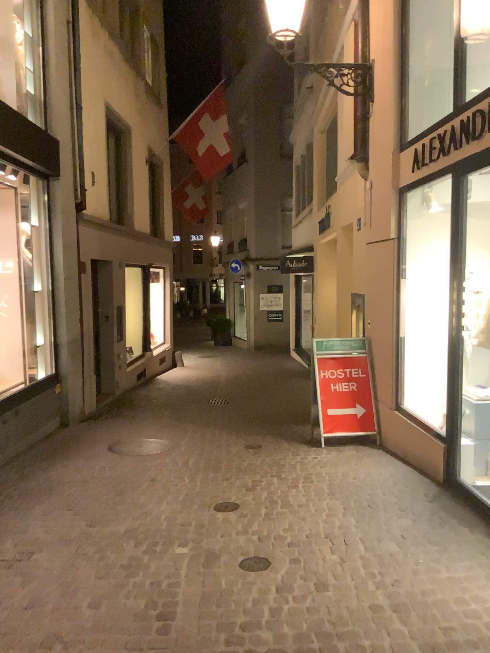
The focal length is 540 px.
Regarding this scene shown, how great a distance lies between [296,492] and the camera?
14.4 ft

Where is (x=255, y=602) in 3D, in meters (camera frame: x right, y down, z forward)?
(0.06, 1.46, 2.80)

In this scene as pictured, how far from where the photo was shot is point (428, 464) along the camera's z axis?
14.6 ft

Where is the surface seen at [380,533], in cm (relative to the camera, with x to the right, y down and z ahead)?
(89, 140, 356)

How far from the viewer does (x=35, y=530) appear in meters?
3.72

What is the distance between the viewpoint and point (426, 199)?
14.6 feet

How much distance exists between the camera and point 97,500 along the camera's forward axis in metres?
4.29

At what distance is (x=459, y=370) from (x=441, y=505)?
1.01m

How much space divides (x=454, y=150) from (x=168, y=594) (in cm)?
356

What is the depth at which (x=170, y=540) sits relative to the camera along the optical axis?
11.7ft

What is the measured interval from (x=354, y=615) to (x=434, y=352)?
2.32 m

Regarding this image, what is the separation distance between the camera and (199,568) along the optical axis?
10.4 ft

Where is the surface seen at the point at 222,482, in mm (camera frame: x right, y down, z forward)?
(-189, 1407, 4688)

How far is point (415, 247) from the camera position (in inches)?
181

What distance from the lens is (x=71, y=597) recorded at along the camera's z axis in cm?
287

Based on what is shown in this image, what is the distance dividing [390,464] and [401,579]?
2.02 m
